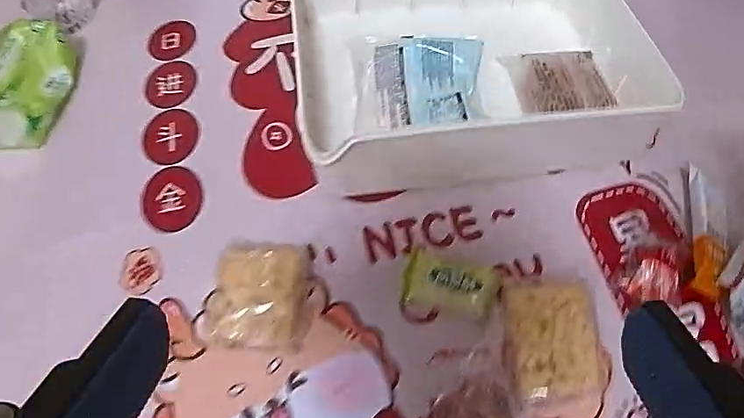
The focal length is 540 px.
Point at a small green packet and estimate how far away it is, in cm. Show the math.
Pixel: (447, 284)
Endpoints: (401, 278), (496, 302)
Size in the image = √((496 - 401)² + (302 - 278)²) = 98 px
Physical size ≈ 7.1 cm
Depth = focal length · physical size / size in the image = 540 · 7.1 / 98 = 39.1 cm
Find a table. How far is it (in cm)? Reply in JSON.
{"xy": [24, 241], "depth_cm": 39.0}
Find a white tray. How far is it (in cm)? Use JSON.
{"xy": [639, 46], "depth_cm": 46.2}
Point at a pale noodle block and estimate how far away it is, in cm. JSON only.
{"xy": [549, 339], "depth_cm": 34.3}
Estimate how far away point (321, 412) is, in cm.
33.4
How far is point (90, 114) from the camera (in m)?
0.478
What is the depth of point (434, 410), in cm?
33.8
